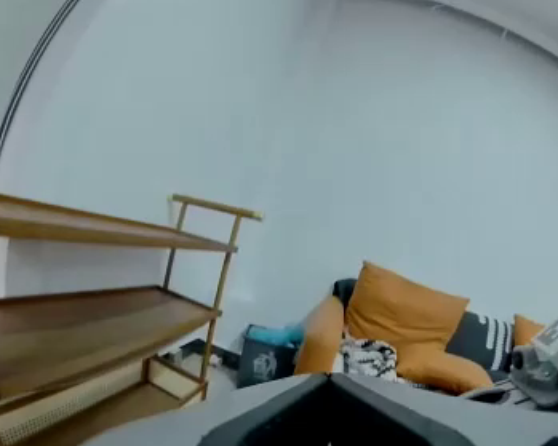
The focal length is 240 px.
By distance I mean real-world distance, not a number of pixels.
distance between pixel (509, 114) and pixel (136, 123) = 1968 millimeters
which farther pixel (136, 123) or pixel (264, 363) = Pixel (264, 363)
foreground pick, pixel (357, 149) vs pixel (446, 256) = Pixel (446, 256)
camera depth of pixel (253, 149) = 1405 millimeters
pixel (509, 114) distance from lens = 1085 millimeters
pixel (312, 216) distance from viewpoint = 1280 millimeters
